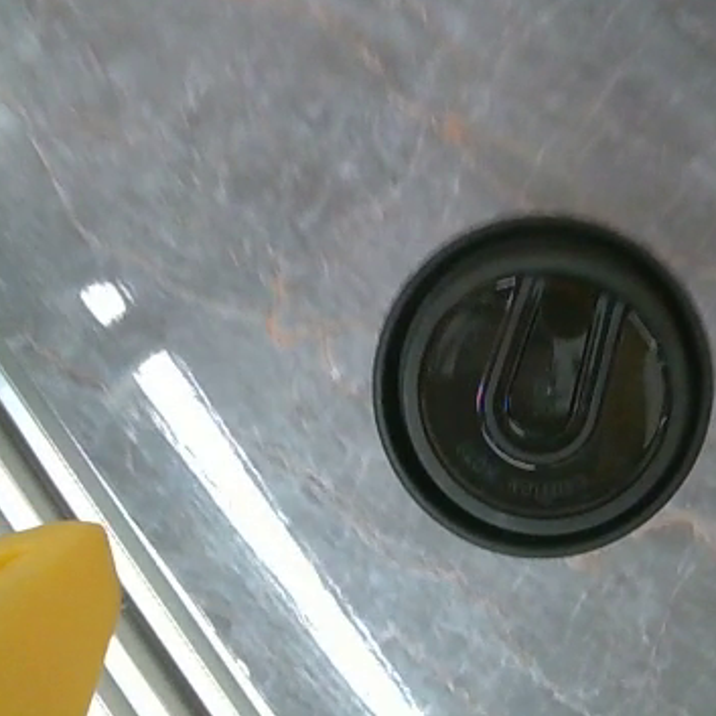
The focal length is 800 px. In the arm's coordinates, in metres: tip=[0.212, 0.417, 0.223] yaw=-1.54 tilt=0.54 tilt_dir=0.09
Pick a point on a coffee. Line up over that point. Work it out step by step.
Coffee: pixel (542, 384)
Spot straight below the gripper: (489, 436)
Gap right in the image ~ 0.013 m
Gap up in the image ~ 0.013 m
Image right, in the arm's axes = (cos(yaw), sin(yaw)) = (cos(-1.54), sin(-1.54)) = (0.031, -1.000)
Image up, in the arm's axes = (-sin(yaw), cos(yaw)) = (1.000, 0.031)
Move = gap right * image right + gap up * image up = 0.013 * (0.031, -1.000) + 0.013 * (1.000, 0.031) = (0.013, -0.013) m
Goal = tip + move = (0.212, 0.417) + (0.013, -0.013) = (0.225, 0.404) m
Distance to move = sqrt(0.013**2 + (-0.013)**2) = 0.018 m
Lined up before moving (within 0.02 m)? 0.018 < 0.02, so yes
